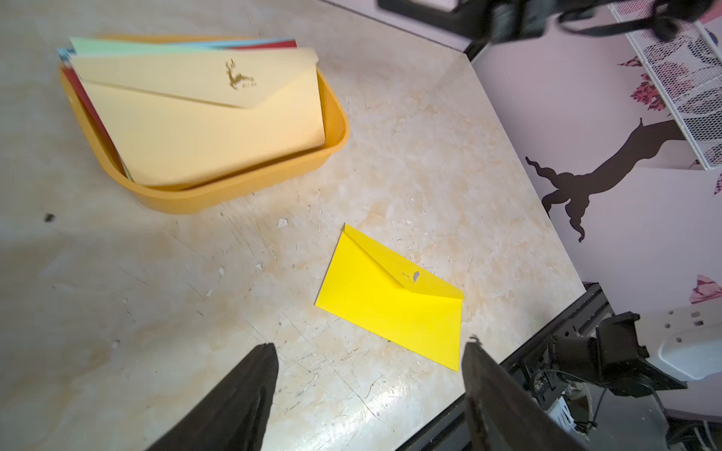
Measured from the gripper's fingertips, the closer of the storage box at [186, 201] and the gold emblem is the storage box.
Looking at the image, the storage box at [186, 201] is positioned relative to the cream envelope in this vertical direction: down.
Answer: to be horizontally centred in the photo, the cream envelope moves right.
